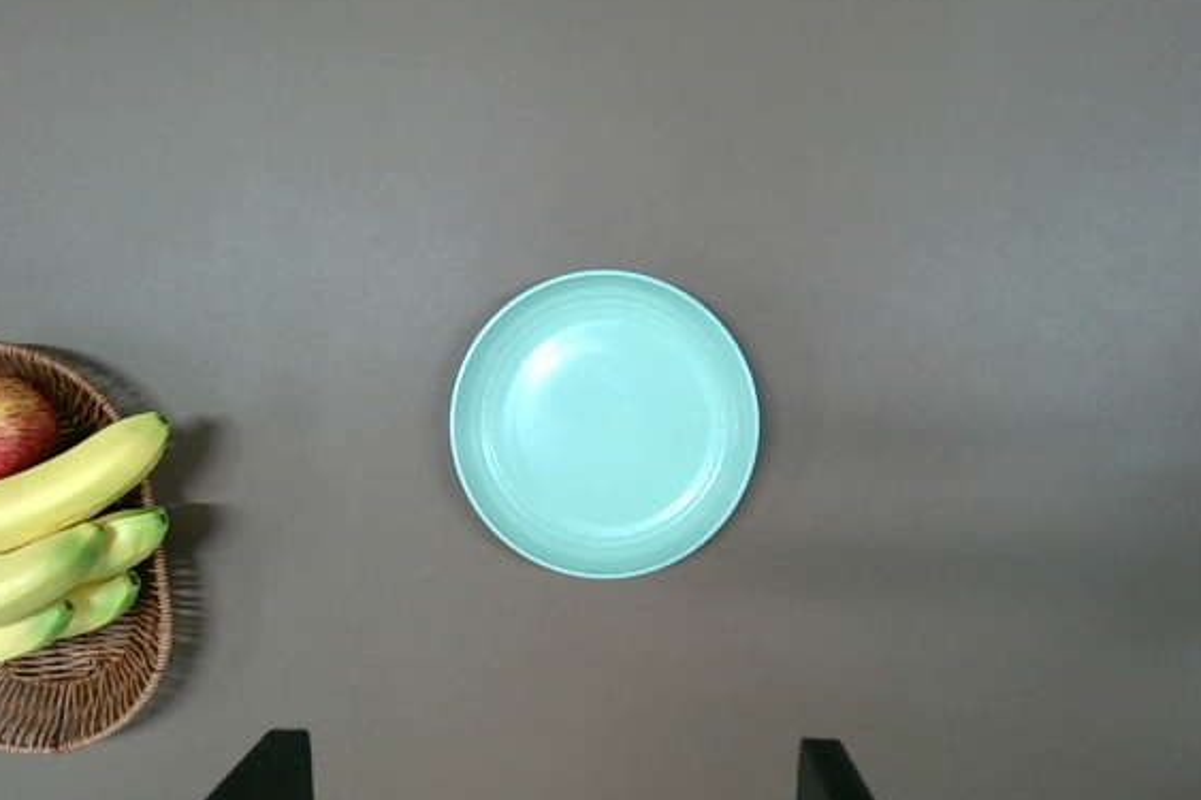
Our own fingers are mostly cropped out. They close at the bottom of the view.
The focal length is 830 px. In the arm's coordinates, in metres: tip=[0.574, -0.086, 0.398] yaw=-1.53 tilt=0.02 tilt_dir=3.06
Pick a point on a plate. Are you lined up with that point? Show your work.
Plate: at (604, 408)
Going straight down, the gripper lands at: (595, 498)
Error right in the picture ≈ 0.006 m
Error up in the picture ≈ 0.061 m
Picture right, in the arm's axes = (cos(yaw), sin(yaw)) = (cos(-1.53), sin(-1.53)) = (0.041, -0.999)
Picture up, in the arm's axes = (-sin(yaw), cos(yaw)) = (0.999, 0.041)
Move = error right × picture right + error up × picture up = 0.006 × (0.041, -0.999) + 0.061 × (0.999, 0.041) = (0.061, -0.003) m
Target = tip + move = (0.574, -0.086) + (0.061, -0.003) = (0.635, -0.089) m
Distance to move = √(0.061² + (-0.003)²) = 0.061 m
Lined up (within 0.02 m)? 0.061 ≥ 0.02, so no
